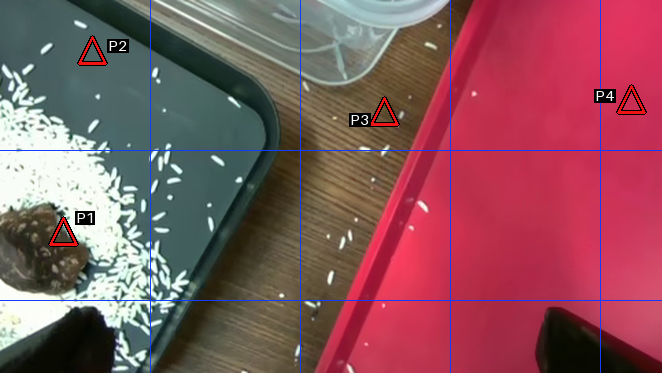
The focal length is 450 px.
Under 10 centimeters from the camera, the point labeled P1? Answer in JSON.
{"answer": false}
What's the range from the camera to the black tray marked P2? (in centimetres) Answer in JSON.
{"answer_cm": 20.3}
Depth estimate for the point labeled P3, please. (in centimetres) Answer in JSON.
{"answer_cm": 21.3}
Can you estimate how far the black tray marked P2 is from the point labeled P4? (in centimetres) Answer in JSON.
{"answer_cm": 25.6}
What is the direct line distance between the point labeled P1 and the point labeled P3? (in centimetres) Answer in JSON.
{"answer_cm": 16.2}
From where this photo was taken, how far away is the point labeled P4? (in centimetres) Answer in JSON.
{"answer_cm": 21.3}
